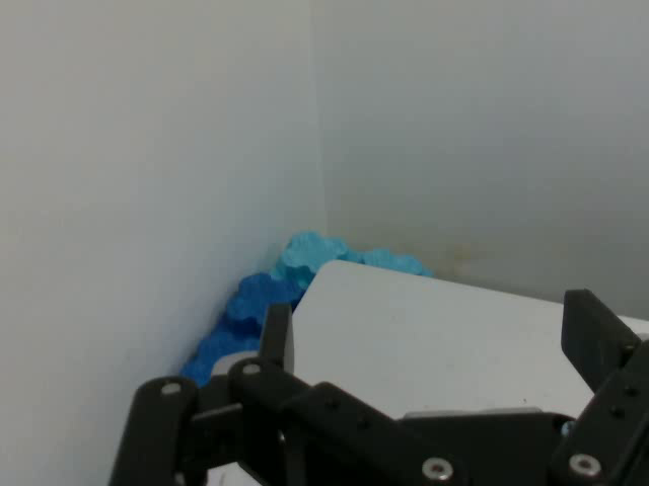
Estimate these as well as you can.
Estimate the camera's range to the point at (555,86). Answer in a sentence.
Along the camera's viewing axis, the point at (555,86) is 1.066 m out.
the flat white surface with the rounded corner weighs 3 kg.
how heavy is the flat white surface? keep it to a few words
3 kg
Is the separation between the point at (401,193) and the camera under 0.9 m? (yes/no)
No
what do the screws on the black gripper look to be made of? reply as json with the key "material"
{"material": "metal"}
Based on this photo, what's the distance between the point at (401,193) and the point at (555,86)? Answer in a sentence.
Measured in 3D, the distance from the point at (401,193) to the point at (555,86) is 0.374 m.
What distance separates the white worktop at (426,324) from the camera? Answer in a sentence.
Seen from the camera, the white worktop at (426,324) lies at a depth of 0.966 m.
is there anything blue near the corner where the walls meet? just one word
yes
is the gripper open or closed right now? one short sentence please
the gripper is open.
